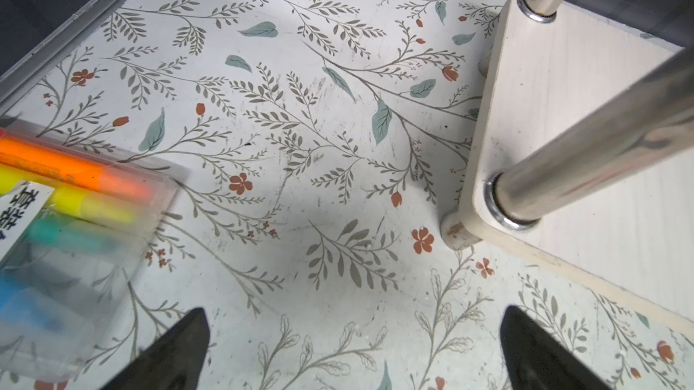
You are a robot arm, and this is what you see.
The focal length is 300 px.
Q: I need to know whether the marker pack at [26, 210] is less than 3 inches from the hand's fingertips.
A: nope
